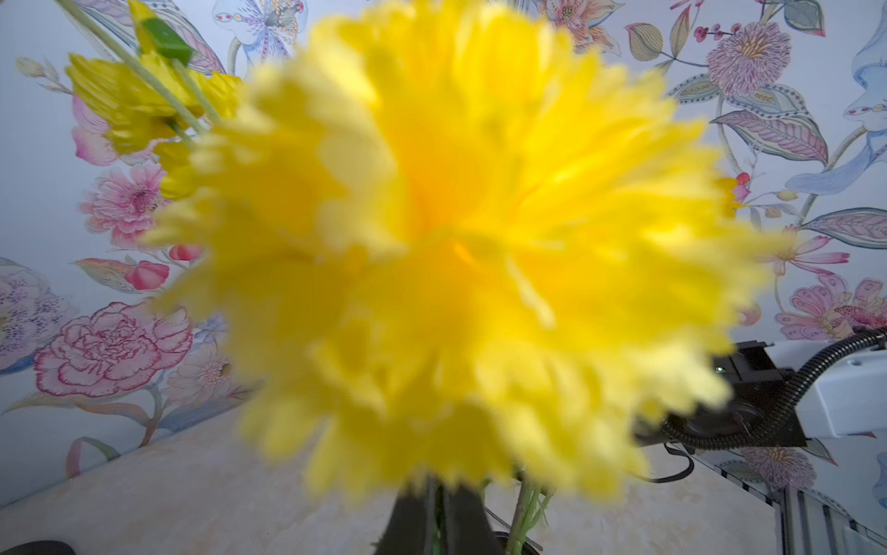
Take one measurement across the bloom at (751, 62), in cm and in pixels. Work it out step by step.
Real size: about 9.3 cm
Edge pixels: (736, 31), (763, 84)
Size in the image = sqrt((763 - 736)^2 + (84 - 31)^2) = 59 px
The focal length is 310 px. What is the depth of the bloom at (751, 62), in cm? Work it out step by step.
Depth = focal length * real size / size in the image = 310 * 9.3 / 59 = 48.9 cm
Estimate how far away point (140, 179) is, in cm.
39.1
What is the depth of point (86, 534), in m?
0.37
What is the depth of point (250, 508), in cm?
41.3
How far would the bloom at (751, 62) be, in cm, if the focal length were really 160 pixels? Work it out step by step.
Depth = focal length * real size / size in the image = 160 * 9.3 / 59 = 25.2 cm
